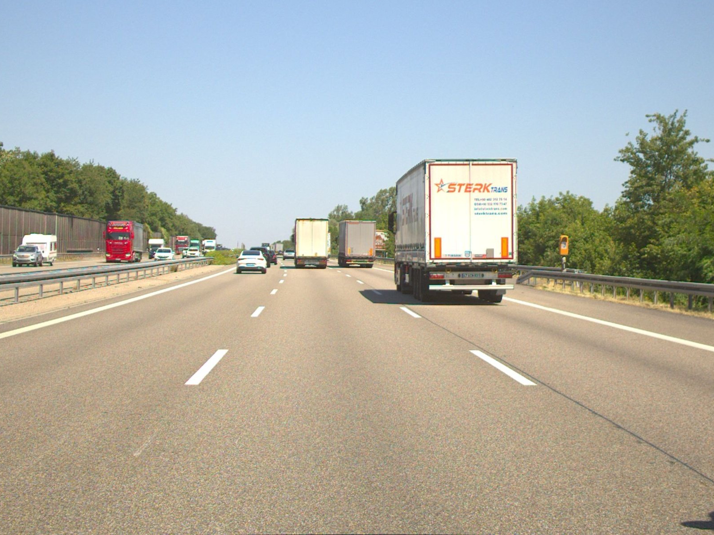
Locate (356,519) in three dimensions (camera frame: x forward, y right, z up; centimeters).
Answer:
(864, 0, -142)

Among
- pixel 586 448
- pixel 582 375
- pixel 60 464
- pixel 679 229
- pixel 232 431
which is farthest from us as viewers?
pixel 679 229

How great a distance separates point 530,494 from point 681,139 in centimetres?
5338

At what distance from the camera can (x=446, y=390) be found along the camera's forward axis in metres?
16.4

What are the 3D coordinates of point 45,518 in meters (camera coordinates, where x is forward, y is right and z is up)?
(8.48, -1.73, -1.39)

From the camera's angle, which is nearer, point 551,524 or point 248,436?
point 551,524

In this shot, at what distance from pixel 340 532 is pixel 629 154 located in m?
56.5

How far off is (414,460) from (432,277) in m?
36.5

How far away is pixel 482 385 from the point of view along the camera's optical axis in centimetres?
1710

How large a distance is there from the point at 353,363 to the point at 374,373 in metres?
1.23

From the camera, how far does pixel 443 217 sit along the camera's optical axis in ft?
135

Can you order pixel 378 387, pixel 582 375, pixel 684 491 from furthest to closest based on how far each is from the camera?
pixel 582 375 > pixel 378 387 > pixel 684 491

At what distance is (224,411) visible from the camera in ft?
46.0

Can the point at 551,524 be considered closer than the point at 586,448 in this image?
Yes

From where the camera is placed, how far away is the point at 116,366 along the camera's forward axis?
1933 centimetres

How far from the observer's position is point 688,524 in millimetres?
8497

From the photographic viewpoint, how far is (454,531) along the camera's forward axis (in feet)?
26.8

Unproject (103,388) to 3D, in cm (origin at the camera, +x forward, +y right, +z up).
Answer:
(1625, -269, -129)

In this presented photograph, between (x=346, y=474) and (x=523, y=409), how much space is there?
14.8 feet

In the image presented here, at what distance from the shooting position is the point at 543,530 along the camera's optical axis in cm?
830

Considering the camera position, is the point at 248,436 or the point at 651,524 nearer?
the point at 651,524

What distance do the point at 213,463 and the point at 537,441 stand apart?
284cm

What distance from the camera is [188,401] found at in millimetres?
15013
